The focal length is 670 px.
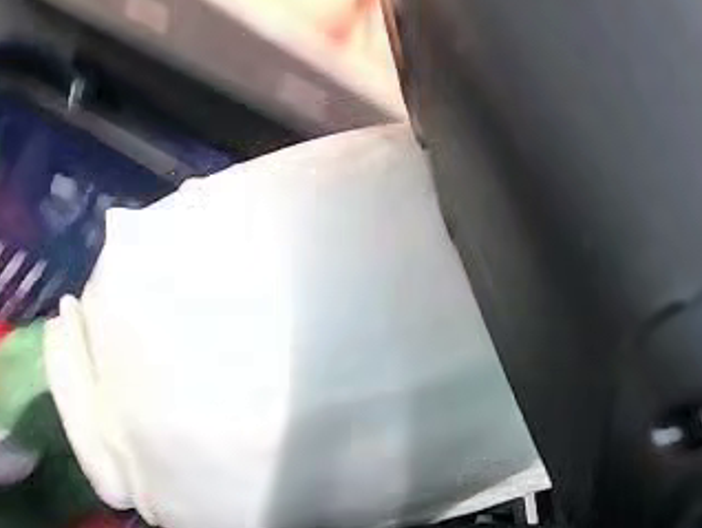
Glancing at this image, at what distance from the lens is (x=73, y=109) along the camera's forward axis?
16.29 inches

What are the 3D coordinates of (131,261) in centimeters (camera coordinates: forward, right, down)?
(10.2, -3.1, 0.0)

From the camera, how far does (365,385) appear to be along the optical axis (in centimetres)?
9.0

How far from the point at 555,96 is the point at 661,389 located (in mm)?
28

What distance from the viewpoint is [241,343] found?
9.3 cm

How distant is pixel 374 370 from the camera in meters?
0.090

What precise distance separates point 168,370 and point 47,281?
0.470 meters

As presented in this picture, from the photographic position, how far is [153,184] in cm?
44.4

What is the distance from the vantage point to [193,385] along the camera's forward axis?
9.3cm

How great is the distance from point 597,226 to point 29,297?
0.542m

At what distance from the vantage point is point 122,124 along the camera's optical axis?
0.428 meters

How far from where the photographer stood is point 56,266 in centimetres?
51.2

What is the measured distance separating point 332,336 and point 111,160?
1.234ft

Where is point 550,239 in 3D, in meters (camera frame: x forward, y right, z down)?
(0.056, 0.017, -0.002)

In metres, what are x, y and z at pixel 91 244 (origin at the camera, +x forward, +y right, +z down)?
(0.493, -0.174, -0.012)

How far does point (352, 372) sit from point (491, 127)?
41 mm

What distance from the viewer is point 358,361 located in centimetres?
9.0
